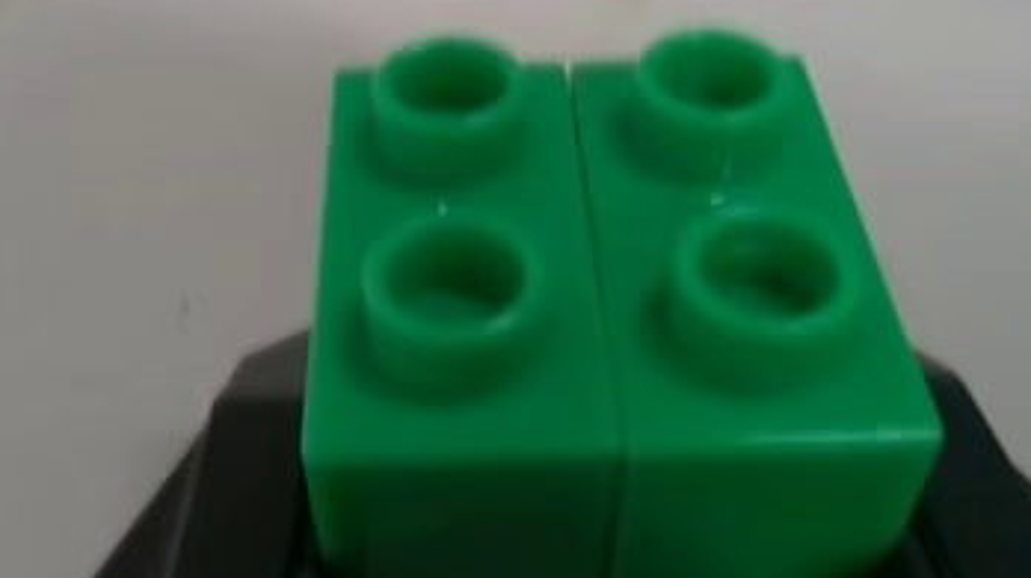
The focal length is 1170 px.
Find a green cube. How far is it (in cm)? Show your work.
Position in the image: (460, 404)
Edge pixels: (312, 343), (602, 335)
Apparent size = √((602 − 312)² + (343 − 335)²) = 290 px
Physical size ≈ 1.7 cm
Distance = focal length × physical size / apparent size = 1170 × 1.7 / 290 = 6.9 cm
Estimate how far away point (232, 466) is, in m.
0.075
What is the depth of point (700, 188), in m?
0.076
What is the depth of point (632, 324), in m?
0.068
